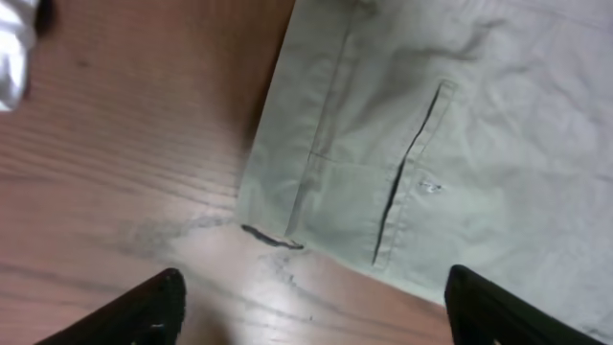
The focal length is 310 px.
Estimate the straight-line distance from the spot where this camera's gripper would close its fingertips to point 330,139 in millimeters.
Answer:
138

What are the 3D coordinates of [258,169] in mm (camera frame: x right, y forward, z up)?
(-35, 217, 2)

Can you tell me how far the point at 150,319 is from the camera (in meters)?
0.076

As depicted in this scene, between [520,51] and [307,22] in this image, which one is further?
[520,51]

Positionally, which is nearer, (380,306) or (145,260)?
(145,260)

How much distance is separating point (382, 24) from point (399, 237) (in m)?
0.156

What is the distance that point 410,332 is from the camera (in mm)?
266

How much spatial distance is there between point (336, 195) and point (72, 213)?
0.592 feet

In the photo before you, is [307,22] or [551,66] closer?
[307,22]

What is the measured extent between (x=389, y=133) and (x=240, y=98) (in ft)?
0.351

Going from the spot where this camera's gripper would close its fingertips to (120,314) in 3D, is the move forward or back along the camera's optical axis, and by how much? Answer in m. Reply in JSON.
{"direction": "back", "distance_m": 0.030}

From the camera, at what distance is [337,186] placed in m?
0.228

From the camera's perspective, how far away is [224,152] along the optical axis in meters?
0.212

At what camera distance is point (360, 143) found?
22.3 centimetres

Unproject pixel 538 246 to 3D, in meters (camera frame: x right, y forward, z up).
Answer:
(0.198, 0.265, -0.064)

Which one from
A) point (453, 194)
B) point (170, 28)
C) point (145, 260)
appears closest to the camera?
point (170, 28)

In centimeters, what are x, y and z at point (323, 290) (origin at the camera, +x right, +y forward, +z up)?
(1.1, 24.5, -9.3)

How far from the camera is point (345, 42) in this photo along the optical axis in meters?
0.207

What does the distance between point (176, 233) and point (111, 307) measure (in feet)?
0.524

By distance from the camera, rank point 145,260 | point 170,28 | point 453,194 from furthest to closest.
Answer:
point 453,194 > point 145,260 > point 170,28

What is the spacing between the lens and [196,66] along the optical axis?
0.197 m

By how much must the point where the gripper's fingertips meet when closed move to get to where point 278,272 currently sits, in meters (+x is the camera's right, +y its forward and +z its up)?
(-0.022, 0.141, -0.042)

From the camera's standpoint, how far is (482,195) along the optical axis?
246mm

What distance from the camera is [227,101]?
205mm

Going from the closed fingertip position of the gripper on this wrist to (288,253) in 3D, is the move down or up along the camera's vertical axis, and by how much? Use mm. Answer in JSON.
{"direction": "down", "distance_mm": 27}

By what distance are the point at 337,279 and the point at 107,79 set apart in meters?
0.212

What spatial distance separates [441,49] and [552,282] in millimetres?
231
